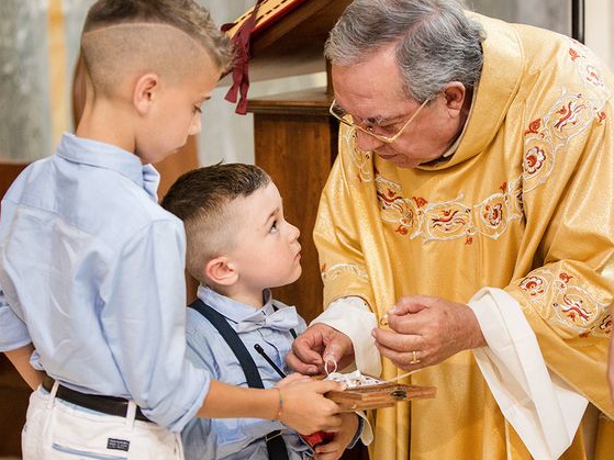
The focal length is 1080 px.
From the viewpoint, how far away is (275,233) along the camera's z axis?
2.42 meters

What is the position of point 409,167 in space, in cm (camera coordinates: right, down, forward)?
(26, -16, 271)

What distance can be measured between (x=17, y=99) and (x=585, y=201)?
353cm

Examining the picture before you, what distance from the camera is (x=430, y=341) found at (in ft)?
7.71

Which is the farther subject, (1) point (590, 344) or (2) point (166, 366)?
(1) point (590, 344)

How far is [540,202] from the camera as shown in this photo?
2545 mm

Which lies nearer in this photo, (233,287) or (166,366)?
(166,366)

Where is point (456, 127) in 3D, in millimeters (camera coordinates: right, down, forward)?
(362, -248, 2621)

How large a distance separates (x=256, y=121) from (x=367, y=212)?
1.79ft

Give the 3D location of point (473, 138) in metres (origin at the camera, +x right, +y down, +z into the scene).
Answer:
(0.40, -0.22, 2.58)

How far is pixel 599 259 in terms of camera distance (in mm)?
2472

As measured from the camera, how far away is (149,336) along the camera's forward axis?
1.85m

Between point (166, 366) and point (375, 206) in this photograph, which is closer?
point (166, 366)

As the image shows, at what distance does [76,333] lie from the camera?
190 centimetres

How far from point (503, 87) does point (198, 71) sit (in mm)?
909

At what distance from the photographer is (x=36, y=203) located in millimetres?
1953

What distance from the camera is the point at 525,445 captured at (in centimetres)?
252

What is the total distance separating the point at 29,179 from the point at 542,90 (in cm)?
125

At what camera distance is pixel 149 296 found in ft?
6.03

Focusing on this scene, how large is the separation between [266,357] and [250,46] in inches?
36.9

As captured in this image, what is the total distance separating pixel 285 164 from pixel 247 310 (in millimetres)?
847
